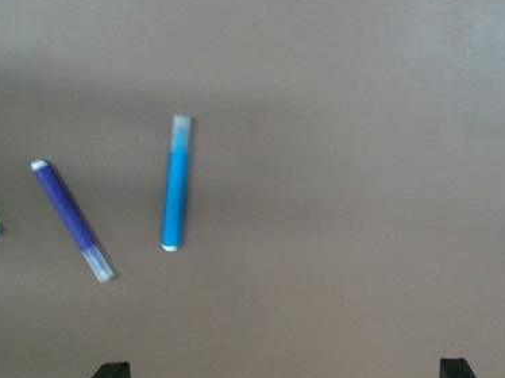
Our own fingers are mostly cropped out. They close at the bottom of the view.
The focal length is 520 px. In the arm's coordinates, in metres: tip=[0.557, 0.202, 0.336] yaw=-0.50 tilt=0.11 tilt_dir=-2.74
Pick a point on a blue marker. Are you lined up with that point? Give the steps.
Blue marker: at (177, 166)
Going straight down, the gripper lands at: (329, 170)
Offset right in the picture ~ -0.143 m
Offset up in the picture ~ 0.005 m
Picture right, in the arm's axes = (cos(yaw), sin(yaw)) = (cos(-0.50), sin(-0.50)) = (0.878, -0.479)
Picture up, in the arm's axes = (-sin(yaw), cos(yaw)) = (0.479, 0.878)
Move = offset right * picture right + offset up * picture up = -0.143 * (0.878, -0.479) + 0.005 * (0.479, 0.878) = (-0.123, 0.073) m
Goal = tip + move = (0.557, 0.202) + (-0.123, 0.073) = (0.434, 0.275) m
Distance to move = sqrt((-0.123)**2 + 0.073**2) = 0.143 m
Lined up (within 0.02 m)? 0.143 >= 0.02, so no
